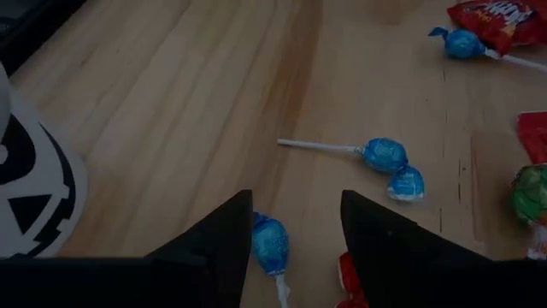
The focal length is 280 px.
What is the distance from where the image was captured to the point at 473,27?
21.2 centimetres

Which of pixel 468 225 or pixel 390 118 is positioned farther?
pixel 390 118

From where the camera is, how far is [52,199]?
0.494 ft

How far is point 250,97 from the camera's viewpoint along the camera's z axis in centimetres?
21.0

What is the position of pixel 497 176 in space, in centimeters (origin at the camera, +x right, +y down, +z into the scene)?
(12.8, 1.1, 15.8)

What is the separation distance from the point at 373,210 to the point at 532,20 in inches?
8.56

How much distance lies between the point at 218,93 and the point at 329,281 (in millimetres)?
154

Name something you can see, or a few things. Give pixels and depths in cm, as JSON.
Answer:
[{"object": "blue lollipop", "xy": [269, 244], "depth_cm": 13.8}, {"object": "white bucket", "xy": [29, 185], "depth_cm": 13.6}]

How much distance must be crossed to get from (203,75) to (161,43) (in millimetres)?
69

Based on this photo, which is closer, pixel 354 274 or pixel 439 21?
pixel 354 274

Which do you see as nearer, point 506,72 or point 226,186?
point 226,186

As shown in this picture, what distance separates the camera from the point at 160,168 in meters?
0.186

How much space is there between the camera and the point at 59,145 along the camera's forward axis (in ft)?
0.547

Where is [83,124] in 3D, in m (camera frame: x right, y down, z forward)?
(-0.150, -0.025, 0.214)

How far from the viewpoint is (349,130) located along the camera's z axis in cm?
18.6

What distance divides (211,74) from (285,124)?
8.3 centimetres

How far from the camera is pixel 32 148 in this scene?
0.140 m

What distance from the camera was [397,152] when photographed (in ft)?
0.510
